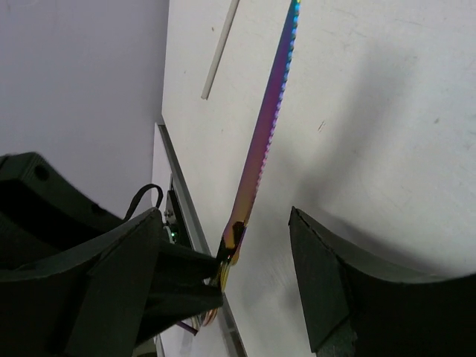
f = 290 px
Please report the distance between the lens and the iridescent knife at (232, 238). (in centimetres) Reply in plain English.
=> About 13.8 centimeters.
